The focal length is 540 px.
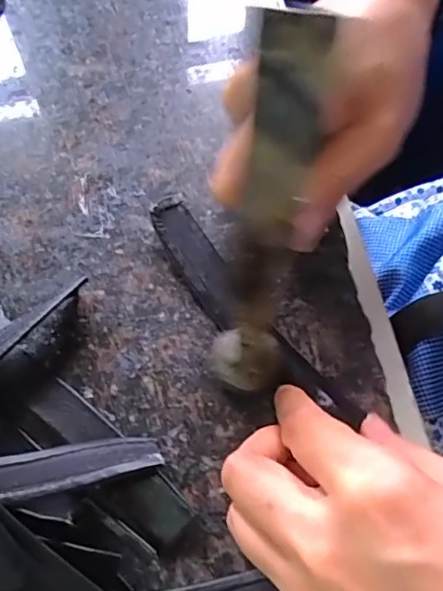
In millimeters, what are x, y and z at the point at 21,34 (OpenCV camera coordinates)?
(-124, -156, 343)

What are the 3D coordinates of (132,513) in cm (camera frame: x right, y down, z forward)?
(-3.8, 9.3, 21.7)

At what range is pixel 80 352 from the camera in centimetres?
25.2

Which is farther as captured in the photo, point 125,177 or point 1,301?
point 125,177

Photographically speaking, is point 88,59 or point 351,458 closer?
point 351,458

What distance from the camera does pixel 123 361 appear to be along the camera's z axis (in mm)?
252

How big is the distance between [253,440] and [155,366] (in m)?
0.063

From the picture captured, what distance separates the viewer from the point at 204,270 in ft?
0.879

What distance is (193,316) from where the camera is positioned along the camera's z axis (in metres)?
0.263

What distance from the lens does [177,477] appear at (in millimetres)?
227

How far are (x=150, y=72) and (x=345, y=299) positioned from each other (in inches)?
6.99

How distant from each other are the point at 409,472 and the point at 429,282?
0.711 ft

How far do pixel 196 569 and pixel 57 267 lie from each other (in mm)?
159

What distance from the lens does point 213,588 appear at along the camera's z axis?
204mm

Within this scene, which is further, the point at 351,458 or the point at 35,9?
the point at 35,9

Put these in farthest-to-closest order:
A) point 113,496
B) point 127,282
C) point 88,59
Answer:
point 88,59
point 127,282
point 113,496

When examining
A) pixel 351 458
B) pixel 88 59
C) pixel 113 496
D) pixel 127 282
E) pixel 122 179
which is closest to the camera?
pixel 351 458

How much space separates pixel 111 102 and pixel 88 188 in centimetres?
5.9

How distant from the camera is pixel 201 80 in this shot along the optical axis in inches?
12.94

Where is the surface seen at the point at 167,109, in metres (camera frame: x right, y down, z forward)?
(-0.032, -0.103, 0.321)

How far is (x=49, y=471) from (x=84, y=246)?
0.120m

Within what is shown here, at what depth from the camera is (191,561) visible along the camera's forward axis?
0.690 ft

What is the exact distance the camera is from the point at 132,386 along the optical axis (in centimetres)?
24.6
